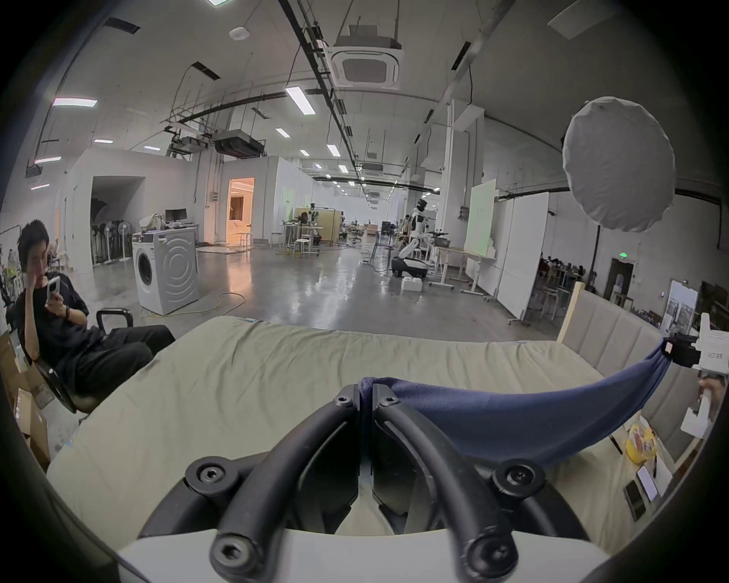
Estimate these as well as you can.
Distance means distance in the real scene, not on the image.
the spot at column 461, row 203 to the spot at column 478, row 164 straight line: 1.4 m.
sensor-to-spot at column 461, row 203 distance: 5.2 m.
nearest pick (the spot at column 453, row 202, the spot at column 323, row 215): The spot at column 453, row 202.
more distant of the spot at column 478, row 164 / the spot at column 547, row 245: The spot at column 547, row 245.
